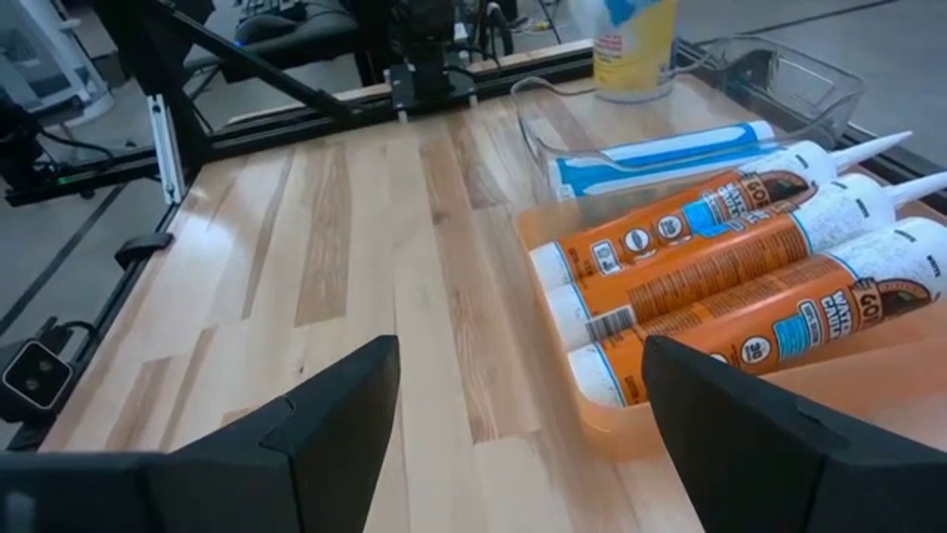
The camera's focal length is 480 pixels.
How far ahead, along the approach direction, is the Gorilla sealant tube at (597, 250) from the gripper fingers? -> 22.1 cm
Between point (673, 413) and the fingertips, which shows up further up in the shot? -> the fingertips
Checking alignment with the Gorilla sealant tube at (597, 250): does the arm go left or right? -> right
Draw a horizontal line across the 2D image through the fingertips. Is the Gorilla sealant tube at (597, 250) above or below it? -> above
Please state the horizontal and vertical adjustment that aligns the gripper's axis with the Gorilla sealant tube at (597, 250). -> right by 7.6 cm and down by 5.4 cm
